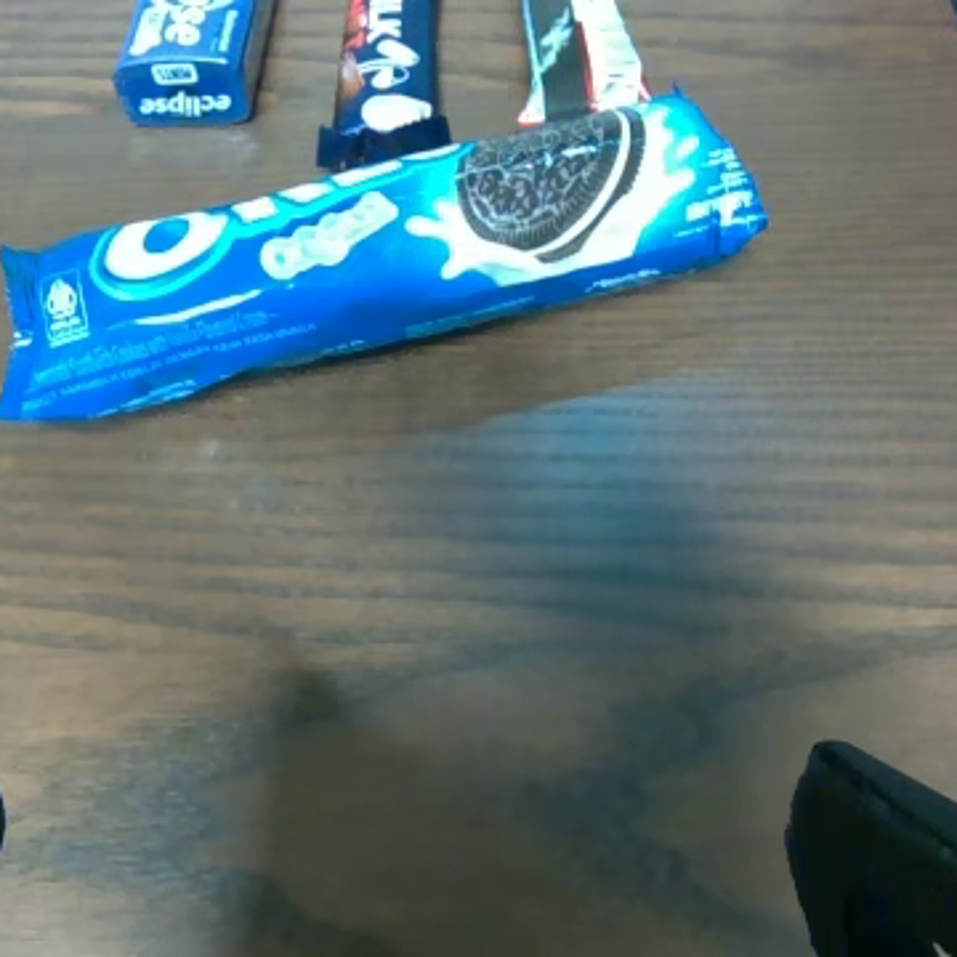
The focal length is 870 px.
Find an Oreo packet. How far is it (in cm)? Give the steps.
Location: (466, 235)
Edge pixels: (15, 341), (745, 173)
Span in the image = √((745 - 15)² + (341 - 173)²) = 749 px
Physical span ≈ 17.0 cm
Depth = focal length · physical span / span in the image = 870 · 17.0 / 749 = 19.7 cm
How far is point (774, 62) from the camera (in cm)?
26.7
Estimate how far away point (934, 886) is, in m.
0.071
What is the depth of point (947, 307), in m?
0.219
